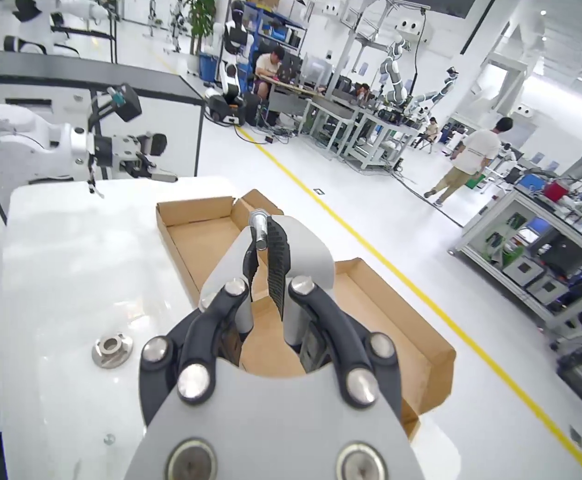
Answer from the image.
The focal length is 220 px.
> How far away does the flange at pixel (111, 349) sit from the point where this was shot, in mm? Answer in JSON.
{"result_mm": 317}
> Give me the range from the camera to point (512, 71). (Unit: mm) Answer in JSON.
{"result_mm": 3602}
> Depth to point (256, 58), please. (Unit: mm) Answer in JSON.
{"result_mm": 3190}
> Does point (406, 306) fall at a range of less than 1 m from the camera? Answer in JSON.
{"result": true}
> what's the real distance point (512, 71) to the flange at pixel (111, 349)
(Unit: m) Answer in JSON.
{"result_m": 6.330}
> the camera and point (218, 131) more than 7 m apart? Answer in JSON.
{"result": false}
